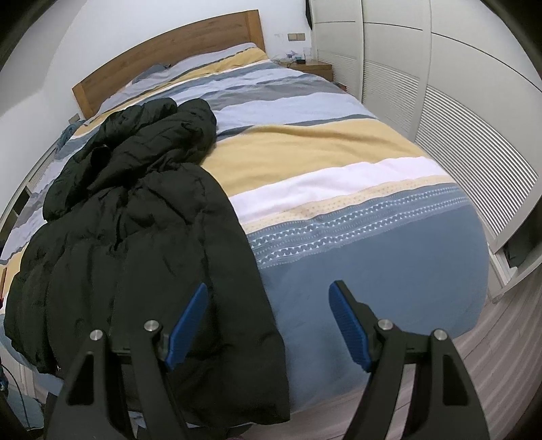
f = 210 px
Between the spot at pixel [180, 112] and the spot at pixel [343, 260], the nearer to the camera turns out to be the spot at pixel [343, 260].
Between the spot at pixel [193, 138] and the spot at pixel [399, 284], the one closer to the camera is the spot at pixel [399, 284].
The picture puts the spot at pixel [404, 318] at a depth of 0.153 metres.
